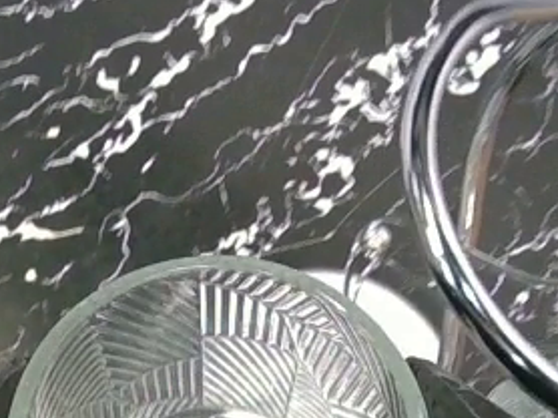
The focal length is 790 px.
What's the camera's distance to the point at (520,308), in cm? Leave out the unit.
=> 47.8
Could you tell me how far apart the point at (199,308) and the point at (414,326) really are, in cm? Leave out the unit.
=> 33.1
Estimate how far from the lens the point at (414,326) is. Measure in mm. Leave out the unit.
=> 459
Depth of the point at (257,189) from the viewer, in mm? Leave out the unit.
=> 478
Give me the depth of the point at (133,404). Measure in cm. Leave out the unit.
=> 14.8
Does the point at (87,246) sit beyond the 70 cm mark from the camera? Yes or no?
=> no
